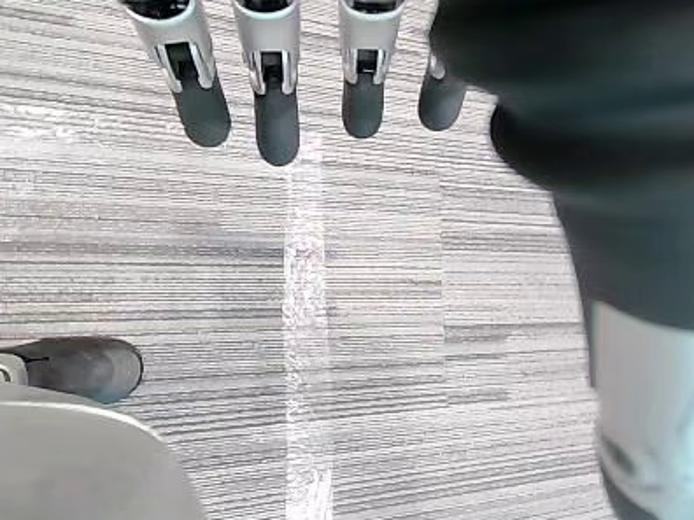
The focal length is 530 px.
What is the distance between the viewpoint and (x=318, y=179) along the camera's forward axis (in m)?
0.601

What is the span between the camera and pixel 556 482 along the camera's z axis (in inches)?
28.43

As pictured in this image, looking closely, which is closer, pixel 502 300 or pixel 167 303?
pixel 167 303

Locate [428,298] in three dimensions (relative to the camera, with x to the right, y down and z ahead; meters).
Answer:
(0.100, 0.045, 0.654)

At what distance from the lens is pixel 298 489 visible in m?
0.583

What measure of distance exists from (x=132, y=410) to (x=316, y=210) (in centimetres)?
28.0

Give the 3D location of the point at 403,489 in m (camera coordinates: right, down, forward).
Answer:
(0.065, 0.261, 0.632)

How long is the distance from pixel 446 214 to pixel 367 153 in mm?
131

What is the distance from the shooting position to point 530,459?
707 millimetres

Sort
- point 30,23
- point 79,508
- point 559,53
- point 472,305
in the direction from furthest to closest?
point 472,305, point 30,23, point 79,508, point 559,53

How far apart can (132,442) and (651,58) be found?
0.683 feet

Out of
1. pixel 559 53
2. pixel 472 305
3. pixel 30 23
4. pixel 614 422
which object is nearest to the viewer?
pixel 559 53

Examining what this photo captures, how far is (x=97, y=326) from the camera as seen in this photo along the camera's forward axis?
0.505 m

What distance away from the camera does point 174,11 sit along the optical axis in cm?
11.6

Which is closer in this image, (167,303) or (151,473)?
(151,473)

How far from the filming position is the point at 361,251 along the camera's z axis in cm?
62.1

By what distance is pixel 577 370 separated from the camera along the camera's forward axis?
0.747 m

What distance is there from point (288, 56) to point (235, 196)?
16.86 inches

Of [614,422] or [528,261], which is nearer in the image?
[614,422]

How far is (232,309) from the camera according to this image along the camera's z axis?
0.558m

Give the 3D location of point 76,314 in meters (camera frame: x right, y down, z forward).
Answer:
(-0.259, 0.051, 0.498)

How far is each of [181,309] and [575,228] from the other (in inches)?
20.33

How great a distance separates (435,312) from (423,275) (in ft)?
0.157
